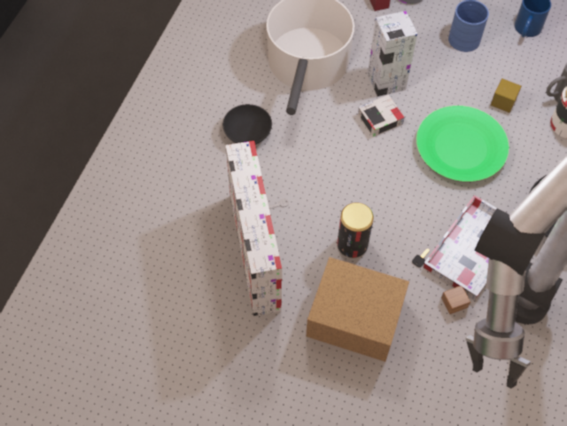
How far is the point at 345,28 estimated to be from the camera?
2.014 m

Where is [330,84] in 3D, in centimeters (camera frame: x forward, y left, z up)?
(199.8, -10.9, 30.0)

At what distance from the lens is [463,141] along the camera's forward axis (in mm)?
1922

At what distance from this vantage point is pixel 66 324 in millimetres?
1693

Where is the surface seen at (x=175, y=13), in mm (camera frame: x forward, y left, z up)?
(2114, 267, 493)

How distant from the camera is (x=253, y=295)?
1.620 meters

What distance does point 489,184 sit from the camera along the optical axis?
1.869 meters

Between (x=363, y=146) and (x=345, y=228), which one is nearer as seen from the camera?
(x=345, y=228)

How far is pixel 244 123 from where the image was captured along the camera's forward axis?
6.367 feet

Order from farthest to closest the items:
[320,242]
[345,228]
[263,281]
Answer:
[320,242], [345,228], [263,281]

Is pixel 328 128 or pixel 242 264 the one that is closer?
pixel 242 264

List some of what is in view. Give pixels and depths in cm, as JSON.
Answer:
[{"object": "mug", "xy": [467, 32], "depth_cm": 200.2}, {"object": "cube", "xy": [506, 95], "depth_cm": 193.2}]

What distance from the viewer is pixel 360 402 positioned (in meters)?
1.618

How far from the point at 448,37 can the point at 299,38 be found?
0.362 metres

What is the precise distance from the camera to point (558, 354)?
1671mm

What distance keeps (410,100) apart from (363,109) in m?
0.128

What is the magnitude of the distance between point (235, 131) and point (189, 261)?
33.8cm

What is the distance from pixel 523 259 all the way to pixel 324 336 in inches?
23.19
